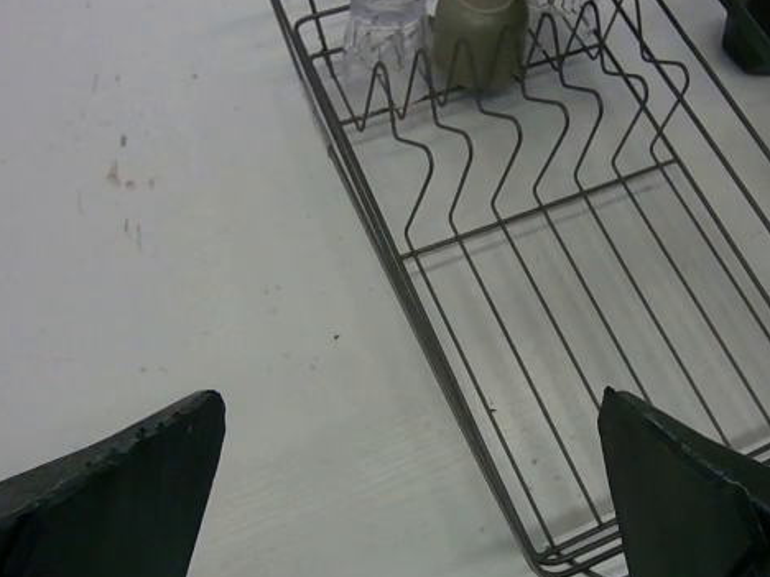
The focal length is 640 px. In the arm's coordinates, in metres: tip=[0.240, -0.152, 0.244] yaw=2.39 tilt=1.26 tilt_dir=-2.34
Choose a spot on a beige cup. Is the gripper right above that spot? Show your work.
Beige cup: at (481, 20)
Going straight down, the gripper lands at: (401, 541)
Offset right in the image ≈ 0.044 m
Offset up in the image ≈ 0.305 m
Image right, in the arm's axes = (cos(yaw), sin(yaw)) = (cos(2.39), sin(2.39)) = (-0.731, 0.683)
Image up, in the arm's axes = (-sin(yaw), cos(yaw)) = (-0.683, -0.731)
Move = offset right × image right + offset up × image up = 0.044 × (-0.731, 0.683) + 0.305 × (-0.683, -0.731) = (-0.240, -0.193) m
Target = tip + move = (0.240, -0.152) + (-0.240, -0.193) = (0.000, -0.345) m
Length of the move = √((-0.240)² + (-0.193)²) = 0.308 m
Lined up (within 0.02 m)? 0.308 ≥ 0.02, so no
